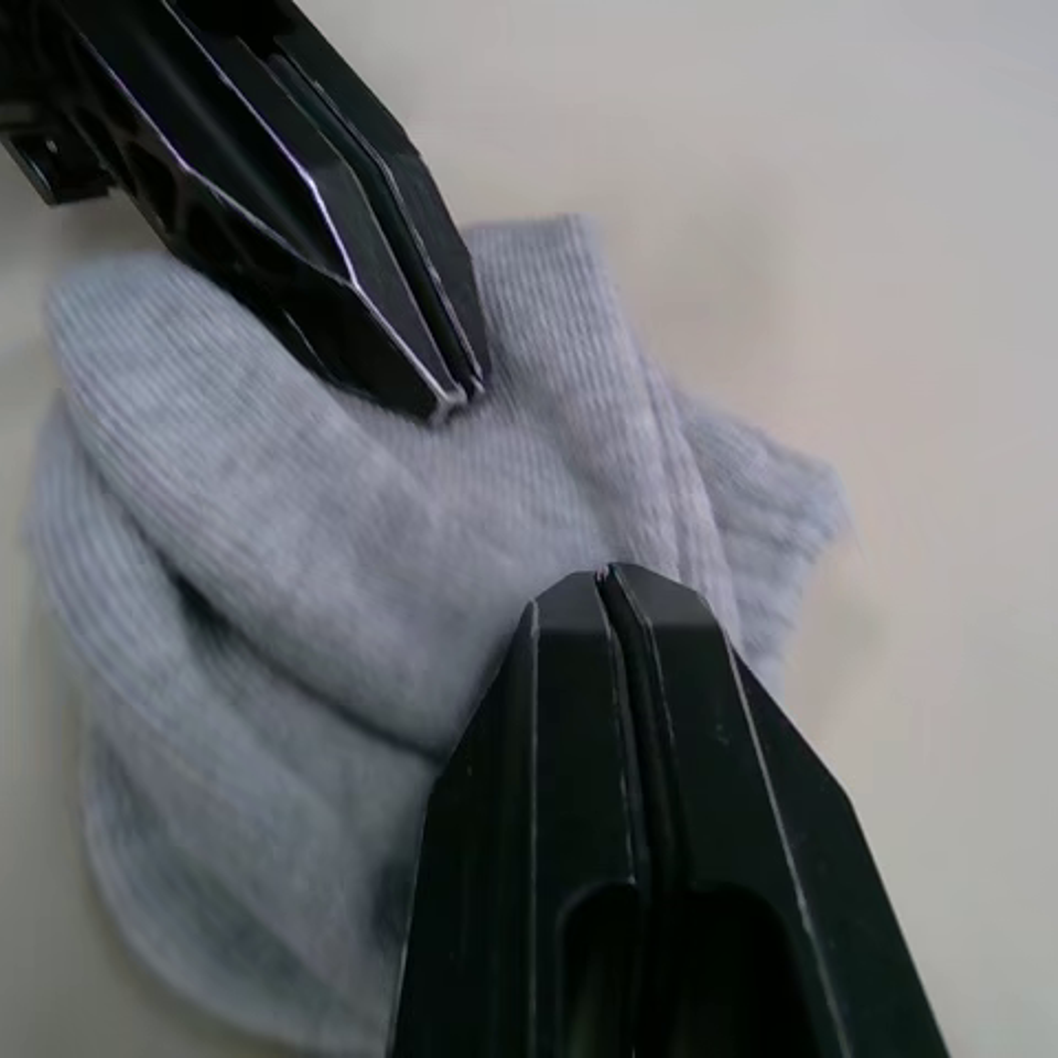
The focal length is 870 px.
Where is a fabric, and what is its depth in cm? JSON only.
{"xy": [294, 571], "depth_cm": 8.4}
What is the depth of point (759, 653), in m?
0.111
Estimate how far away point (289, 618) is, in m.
0.081
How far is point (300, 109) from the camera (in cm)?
11.5
